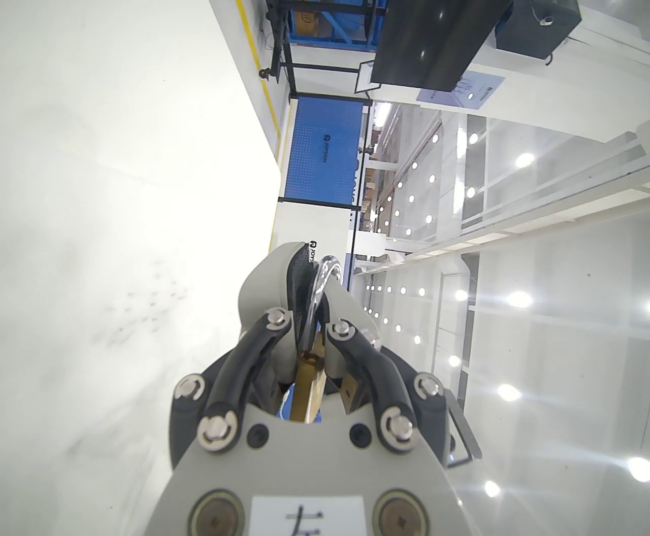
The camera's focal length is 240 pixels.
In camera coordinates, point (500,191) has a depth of 14.0 feet.
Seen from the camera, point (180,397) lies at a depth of 0.2 feet.
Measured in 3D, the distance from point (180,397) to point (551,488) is 18.6 feet.
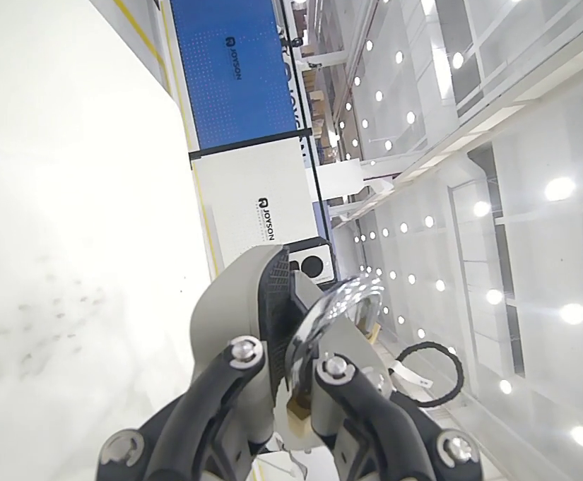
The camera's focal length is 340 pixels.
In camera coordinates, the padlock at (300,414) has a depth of 0.3 feet.
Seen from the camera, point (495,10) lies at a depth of 13.3 feet.
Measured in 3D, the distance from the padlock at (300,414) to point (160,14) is 11.9 feet.
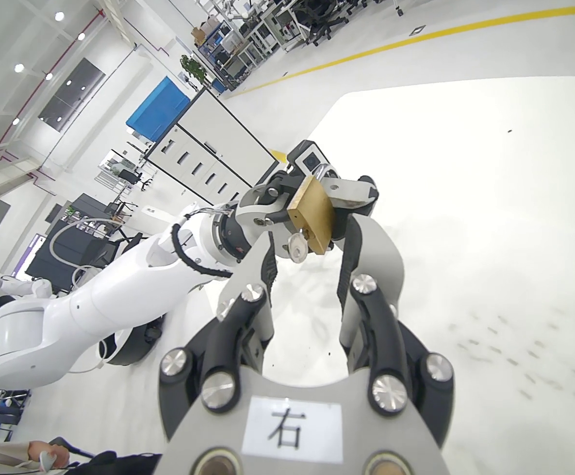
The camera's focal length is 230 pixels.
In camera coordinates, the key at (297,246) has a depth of 0.5 feet.
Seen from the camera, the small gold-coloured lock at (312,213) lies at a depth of 0.5 feet.
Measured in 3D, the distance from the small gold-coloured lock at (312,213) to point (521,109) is 1.0 feet.
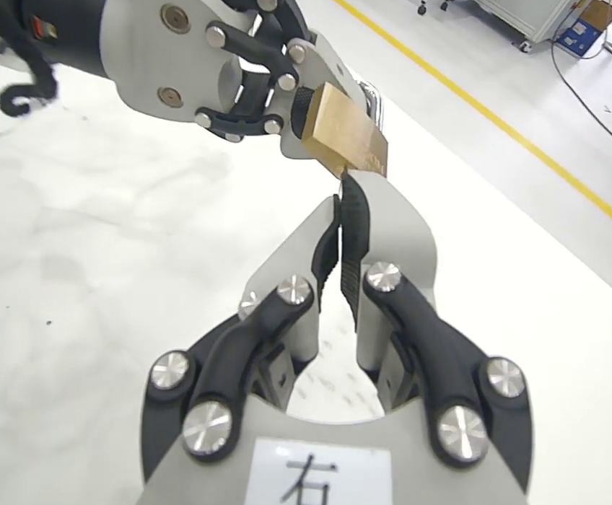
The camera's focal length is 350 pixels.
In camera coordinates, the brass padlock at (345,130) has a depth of 0.5 feet.
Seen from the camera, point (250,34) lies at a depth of 0.4 feet.
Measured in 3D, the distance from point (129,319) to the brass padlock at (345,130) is 0.7 feet.
